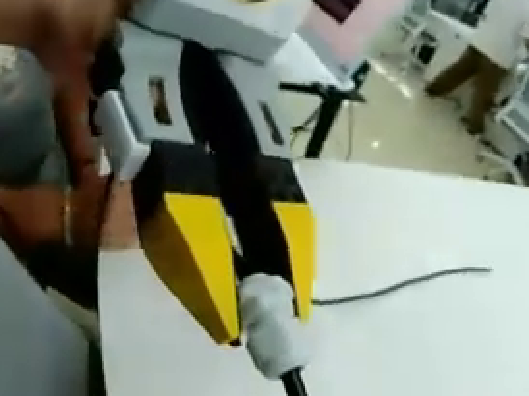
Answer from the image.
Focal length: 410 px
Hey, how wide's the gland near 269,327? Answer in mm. About 17 mm across.
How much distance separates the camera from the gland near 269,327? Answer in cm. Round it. It's roughly 12 cm from the lens.
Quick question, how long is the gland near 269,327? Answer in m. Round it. About 0.03 m.
